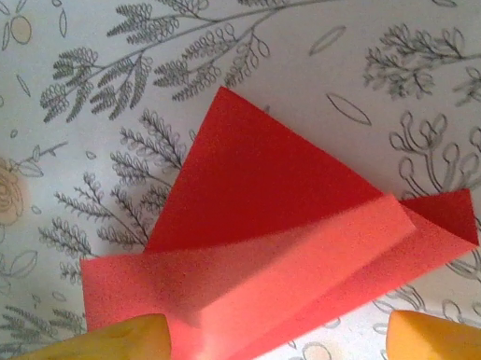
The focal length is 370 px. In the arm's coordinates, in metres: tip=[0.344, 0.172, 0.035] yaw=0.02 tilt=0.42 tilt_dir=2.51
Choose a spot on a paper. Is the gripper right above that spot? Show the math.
Paper: at (272, 239)
Going straight down, the gripper lands at: (298, 298)
Offset right in the picture ≈ -0.009 m
Offset up in the picture ≈ 0.018 m
Picture right, in the arm's axes = (cos(yaw), sin(yaw)) = (cos(0.02), sin(0.02)) = (1.000, 0.020)
Picture up, in the arm's axes = (-sin(yaw), cos(yaw)) = (-0.020, 1.000)
Move = offset right · picture right + offset up · picture up = -0.009 · (1.000, 0.020) + 0.018 · (-0.020, 1.000) = (-0.009, 0.018) m
New position = tip + move = (0.344, 0.172) + (-0.009, 0.018) = (0.335, 0.190) m
Distance to move = √((-0.009)² + 0.018²) = 0.02012 m
Lined up (within 0.02 m)? 0.02012 ≥ 0.02, so no
